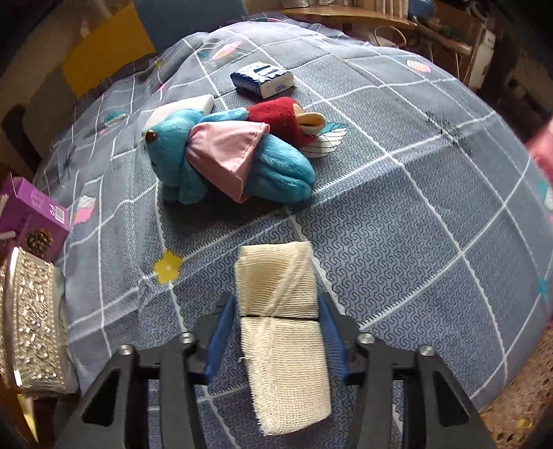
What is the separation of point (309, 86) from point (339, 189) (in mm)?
173

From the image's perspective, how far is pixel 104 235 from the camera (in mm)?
188

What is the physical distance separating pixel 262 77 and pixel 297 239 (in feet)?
0.678

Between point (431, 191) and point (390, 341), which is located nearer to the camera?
point (390, 341)

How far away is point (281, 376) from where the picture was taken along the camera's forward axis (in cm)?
8.8

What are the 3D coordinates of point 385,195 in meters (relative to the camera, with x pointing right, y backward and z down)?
(0.084, -0.144, -0.035)

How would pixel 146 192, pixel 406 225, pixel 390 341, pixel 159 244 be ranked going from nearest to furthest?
pixel 390 341 < pixel 406 225 < pixel 159 244 < pixel 146 192

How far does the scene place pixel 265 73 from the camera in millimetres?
202

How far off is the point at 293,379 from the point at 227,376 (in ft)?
0.177

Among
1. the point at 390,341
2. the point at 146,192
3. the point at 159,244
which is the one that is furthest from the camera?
the point at 146,192

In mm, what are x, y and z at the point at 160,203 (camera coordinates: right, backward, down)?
(-111, -183, -37)

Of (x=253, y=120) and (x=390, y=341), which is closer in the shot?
(x=390, y=341)

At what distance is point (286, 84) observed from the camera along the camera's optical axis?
214 mm

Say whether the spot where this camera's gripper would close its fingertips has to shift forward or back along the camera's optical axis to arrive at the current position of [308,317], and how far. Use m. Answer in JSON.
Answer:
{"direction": "back", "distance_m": 0.023}

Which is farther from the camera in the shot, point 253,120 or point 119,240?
point 119,240

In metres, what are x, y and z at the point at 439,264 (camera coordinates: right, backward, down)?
(0.117, -0.117, 0.017)

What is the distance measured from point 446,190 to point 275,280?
0.538 feet

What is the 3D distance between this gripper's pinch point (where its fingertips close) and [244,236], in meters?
0.052

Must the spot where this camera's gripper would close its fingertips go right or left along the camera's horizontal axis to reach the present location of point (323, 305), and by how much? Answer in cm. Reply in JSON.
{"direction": "right", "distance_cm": 2.4}

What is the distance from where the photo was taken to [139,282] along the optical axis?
0.155 m

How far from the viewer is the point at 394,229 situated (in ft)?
0.438

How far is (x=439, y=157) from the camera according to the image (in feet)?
0.488

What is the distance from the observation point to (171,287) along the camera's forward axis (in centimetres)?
14.8

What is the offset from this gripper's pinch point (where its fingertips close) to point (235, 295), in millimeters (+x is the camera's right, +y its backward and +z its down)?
(-27, -8, 0)

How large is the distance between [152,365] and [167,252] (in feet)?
0.378

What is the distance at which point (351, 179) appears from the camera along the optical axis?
0.510 ft

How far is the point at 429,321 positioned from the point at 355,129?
0.180m
